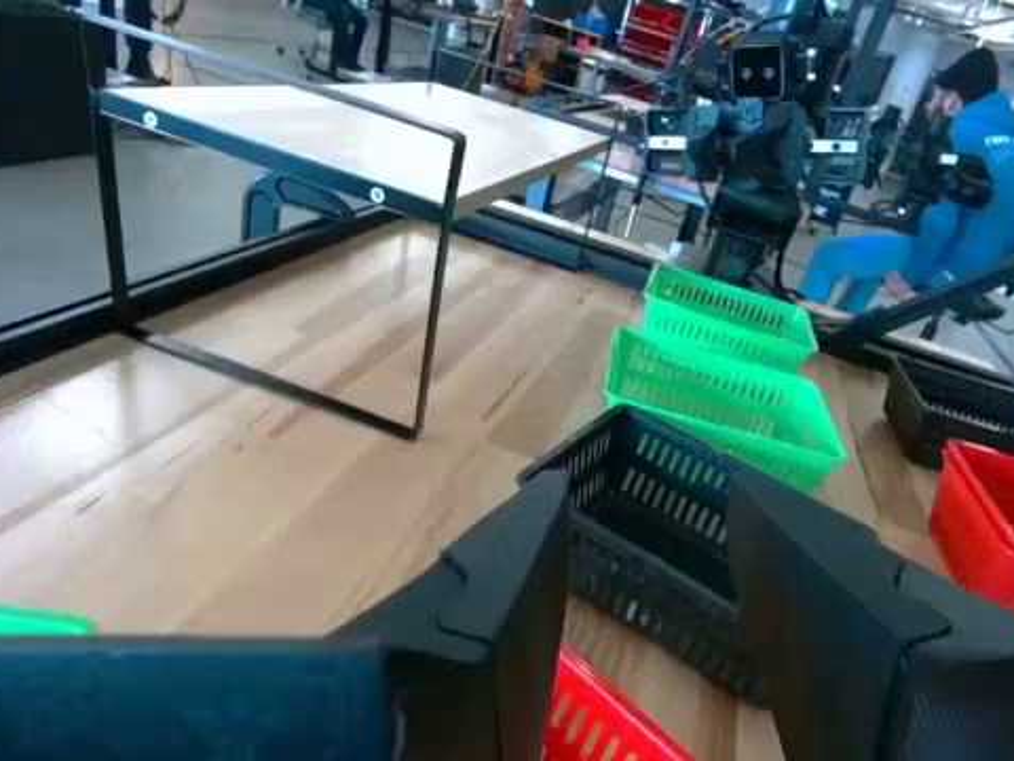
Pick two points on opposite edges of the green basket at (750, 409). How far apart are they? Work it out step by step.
Physical size ~ 17.6 cm
Edges: (612, 349), (844, 452)
Size in the image = sqrt((844 - 612)**2 + (452 - 349)**2) = 254 px
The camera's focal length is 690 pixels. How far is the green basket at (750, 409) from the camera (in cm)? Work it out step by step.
Distance from the camera = focal length * physical size / size in the image = 690 * 17.6 / 254 = 47.8 cm
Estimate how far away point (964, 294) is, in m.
0.701
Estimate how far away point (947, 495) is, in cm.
44.5
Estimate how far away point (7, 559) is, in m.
0.269
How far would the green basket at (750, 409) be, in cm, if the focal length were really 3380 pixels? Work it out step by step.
Distance from the camera = focal length * physical size / size in the image = 3380 * 17.6 / 254 = 234.2 cm
